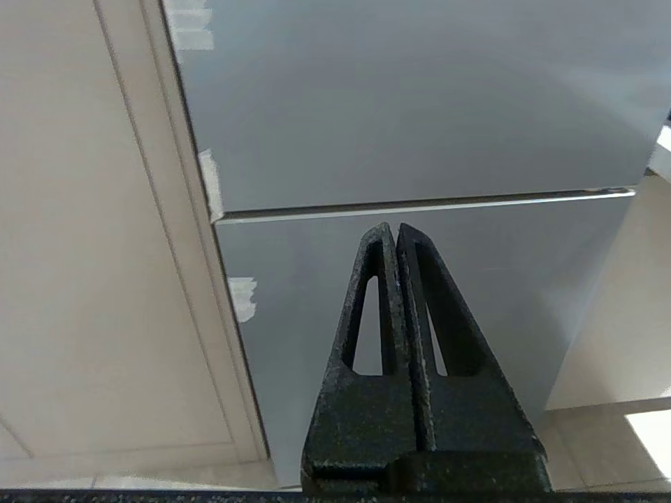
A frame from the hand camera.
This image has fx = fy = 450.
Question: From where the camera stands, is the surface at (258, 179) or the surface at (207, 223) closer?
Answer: the surface at (258, 179)

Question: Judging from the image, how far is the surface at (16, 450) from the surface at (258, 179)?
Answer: 880 mm

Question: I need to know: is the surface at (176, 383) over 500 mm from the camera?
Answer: yep

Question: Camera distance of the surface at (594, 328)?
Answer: 886 mm

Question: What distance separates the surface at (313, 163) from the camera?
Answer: 540 mm

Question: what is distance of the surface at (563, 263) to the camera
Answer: 665 mm

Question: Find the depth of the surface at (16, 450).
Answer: 983 mm

